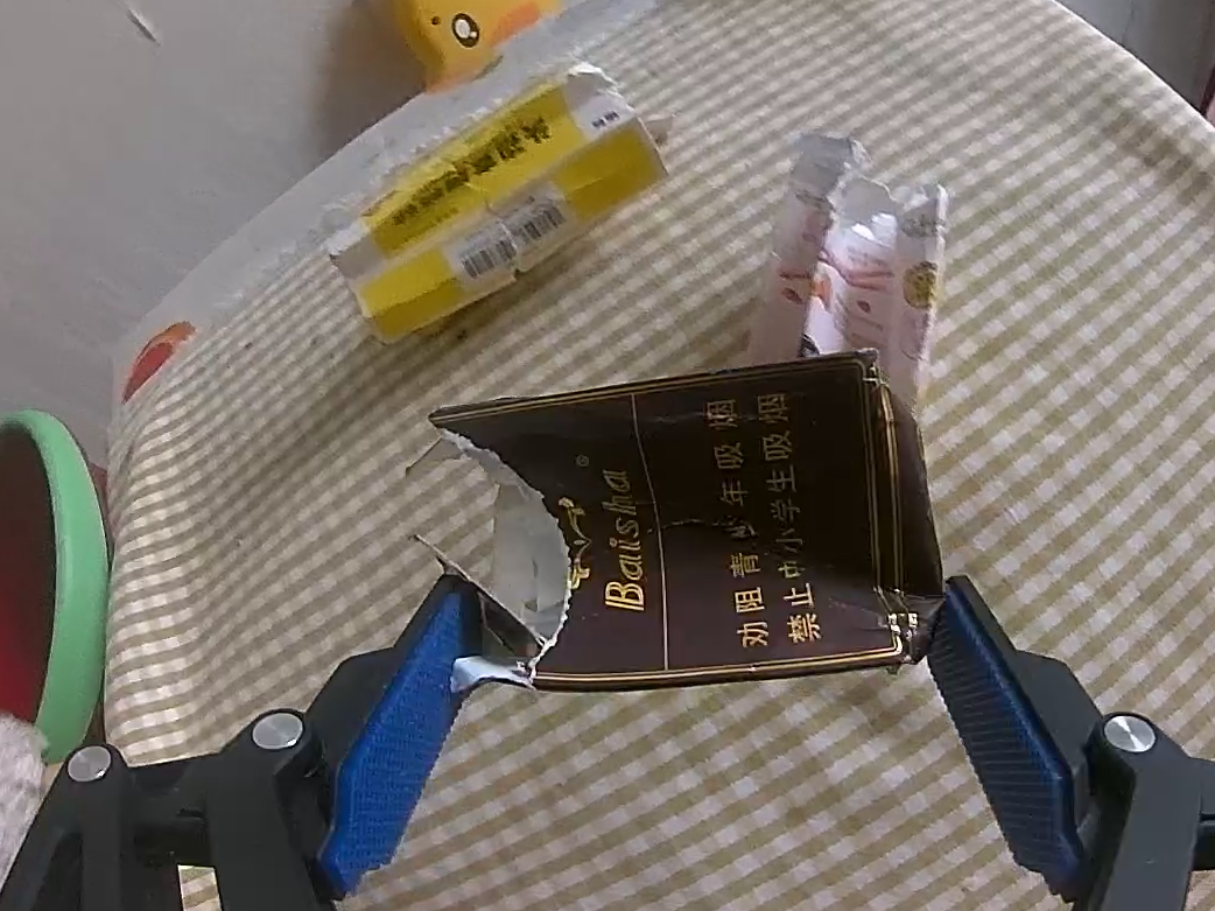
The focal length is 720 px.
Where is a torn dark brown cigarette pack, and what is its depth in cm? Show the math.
Location: (737, 540)
Edges: (671, 377), (713, 684)
Apparent span = sqrt((713 - 671)^2 + (684 - 377)^2) = 310 px
Physical span ≈ 4.6 cm
Distance from the camera = focal length * physical span / apparent span = 720 * 4.6 / 310 = 10.7 cm
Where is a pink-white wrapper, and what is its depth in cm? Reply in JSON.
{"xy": [854, 263], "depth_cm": 20.8}
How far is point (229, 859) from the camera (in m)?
0.05
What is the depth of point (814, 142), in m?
0.22
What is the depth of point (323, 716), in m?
0.07
